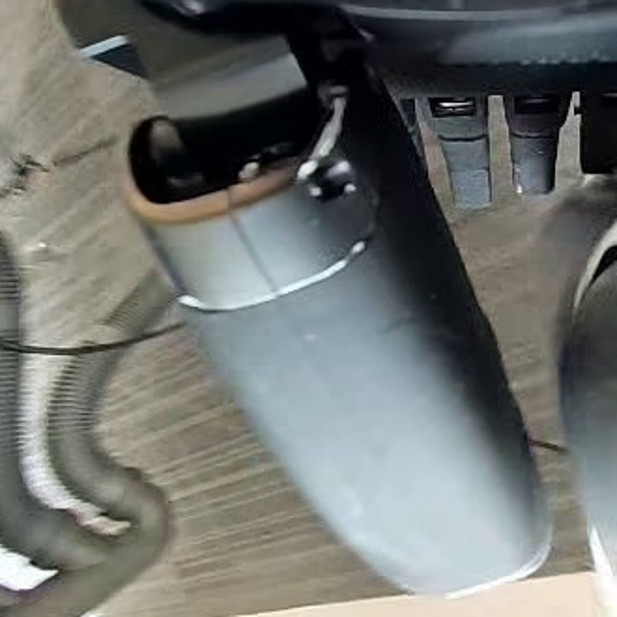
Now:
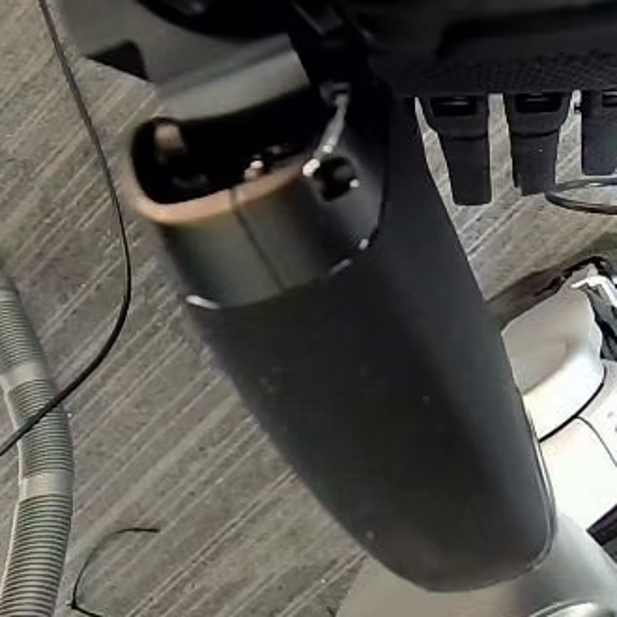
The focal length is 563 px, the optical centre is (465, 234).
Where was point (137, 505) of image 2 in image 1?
hidden
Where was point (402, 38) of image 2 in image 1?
on the gripper
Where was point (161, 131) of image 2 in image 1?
on the gripper
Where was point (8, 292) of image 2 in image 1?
hidden
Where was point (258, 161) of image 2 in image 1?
on the gripper
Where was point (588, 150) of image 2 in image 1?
on the gripper
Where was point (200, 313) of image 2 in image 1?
on the gripper
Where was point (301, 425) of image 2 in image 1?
on the gripper
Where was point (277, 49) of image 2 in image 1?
on the gripper
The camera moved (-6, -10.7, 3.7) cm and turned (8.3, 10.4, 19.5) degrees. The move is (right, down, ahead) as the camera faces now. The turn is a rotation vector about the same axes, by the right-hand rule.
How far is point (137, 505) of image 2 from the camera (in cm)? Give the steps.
In image 1: hidden, so can't triangulate
Estimated depth ≈ 70.9 cm
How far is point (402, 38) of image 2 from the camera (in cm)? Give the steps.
In image 1: it moves with the camera, so can't triangulate
Estimated depth ≈ 6.2 cm
